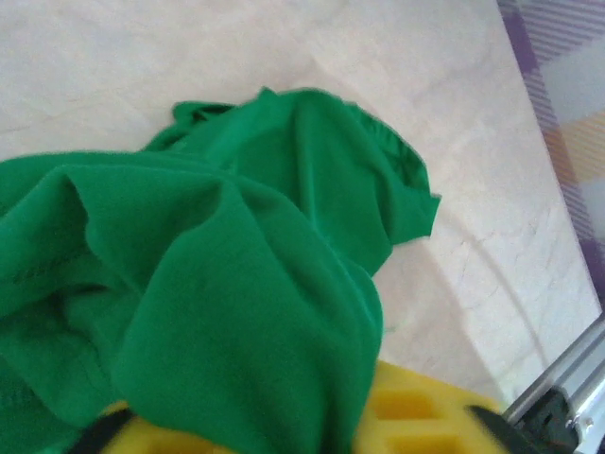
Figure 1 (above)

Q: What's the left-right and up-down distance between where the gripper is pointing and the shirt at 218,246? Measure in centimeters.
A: 1.7 centimeters to the left / 3.6 centimeters up.
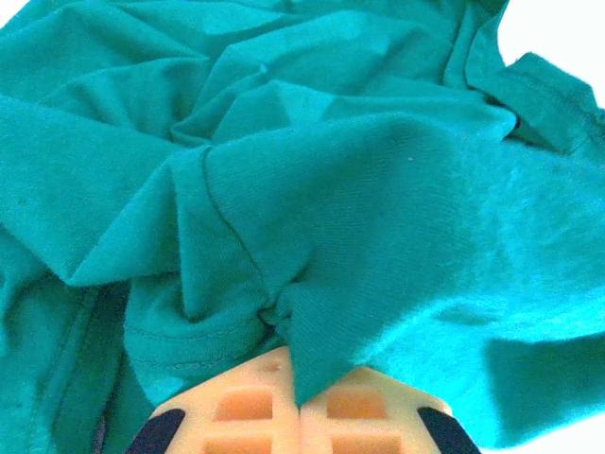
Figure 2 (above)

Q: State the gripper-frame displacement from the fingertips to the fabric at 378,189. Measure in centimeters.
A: 1.4 centimeters to the right / 4.9 centimeters up / 0.5 centimeters back.
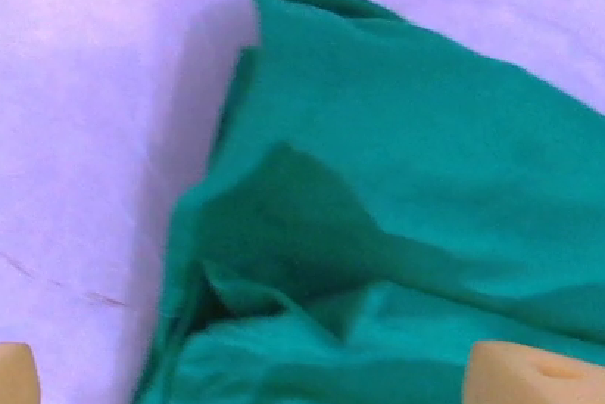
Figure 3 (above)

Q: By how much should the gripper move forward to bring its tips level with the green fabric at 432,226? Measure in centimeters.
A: 6.7 centimeters.
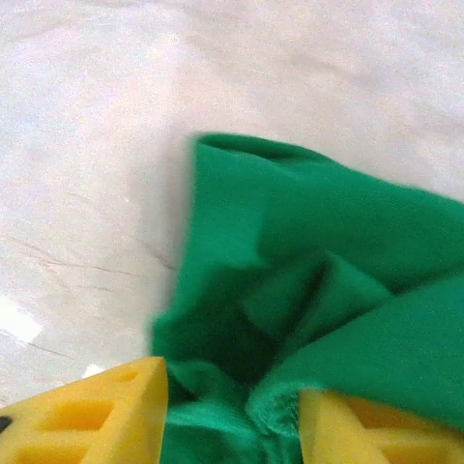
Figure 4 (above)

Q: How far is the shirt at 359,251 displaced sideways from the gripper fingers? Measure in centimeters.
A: 4.0 centimeters to the right.
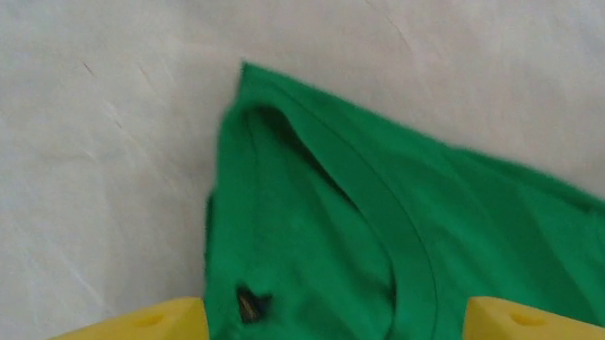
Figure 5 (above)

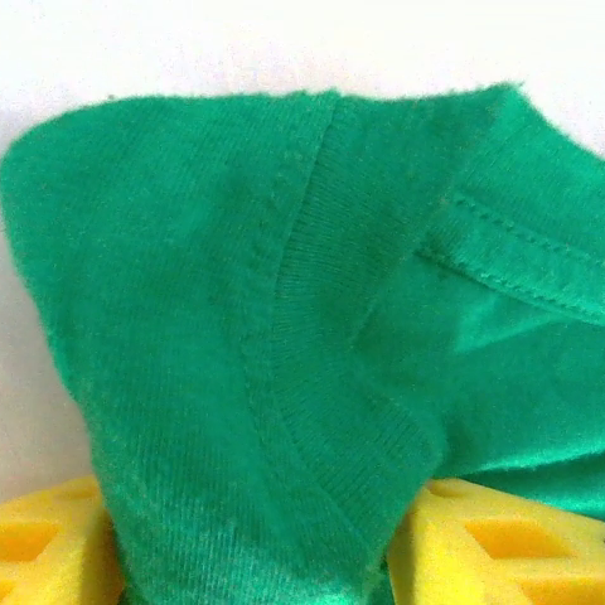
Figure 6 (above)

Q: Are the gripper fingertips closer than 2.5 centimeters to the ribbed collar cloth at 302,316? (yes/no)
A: No.
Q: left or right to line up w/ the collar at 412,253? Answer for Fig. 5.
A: Right.
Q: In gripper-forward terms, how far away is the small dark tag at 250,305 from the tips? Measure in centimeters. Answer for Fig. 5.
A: 8.2 centimeters.
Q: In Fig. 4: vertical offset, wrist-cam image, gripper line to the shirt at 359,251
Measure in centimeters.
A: 1.6 centimeters up.
